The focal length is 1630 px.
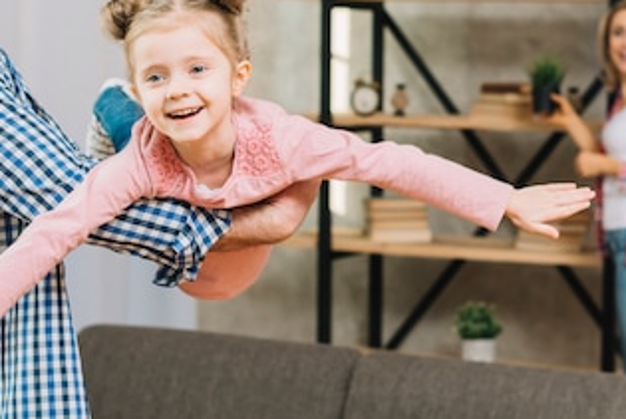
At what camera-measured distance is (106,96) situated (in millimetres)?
2160

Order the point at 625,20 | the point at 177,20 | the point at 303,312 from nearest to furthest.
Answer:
the point at 177,20, the point at 625,20, the point at 303,312

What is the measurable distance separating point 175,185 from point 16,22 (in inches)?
116

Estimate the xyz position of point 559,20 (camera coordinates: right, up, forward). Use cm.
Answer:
(87, 66, 572)

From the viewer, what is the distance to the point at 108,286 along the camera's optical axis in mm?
5269

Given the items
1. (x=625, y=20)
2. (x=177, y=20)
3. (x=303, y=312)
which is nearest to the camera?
(x=177, y=20)

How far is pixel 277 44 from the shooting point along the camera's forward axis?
629cm

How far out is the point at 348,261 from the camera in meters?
6.19

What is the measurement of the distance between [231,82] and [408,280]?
13.9 feet

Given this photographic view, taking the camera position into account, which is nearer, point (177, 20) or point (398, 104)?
point (177, 20)

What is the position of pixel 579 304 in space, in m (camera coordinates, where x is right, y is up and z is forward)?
(0.94, -0.34, 5.79)

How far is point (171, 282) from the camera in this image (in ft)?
6.63

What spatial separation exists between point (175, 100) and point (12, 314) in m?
0.39

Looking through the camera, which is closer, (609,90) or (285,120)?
(285,120)

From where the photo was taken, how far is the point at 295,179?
6.37 ft

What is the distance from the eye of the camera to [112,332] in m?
4.13

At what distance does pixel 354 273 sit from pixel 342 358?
236cm

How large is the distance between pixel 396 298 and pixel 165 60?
433 centimetres

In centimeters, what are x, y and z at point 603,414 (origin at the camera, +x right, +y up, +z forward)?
(61, -43, 341)

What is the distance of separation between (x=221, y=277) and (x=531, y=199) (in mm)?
436

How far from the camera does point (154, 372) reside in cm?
395

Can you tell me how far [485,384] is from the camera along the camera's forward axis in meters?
3.56
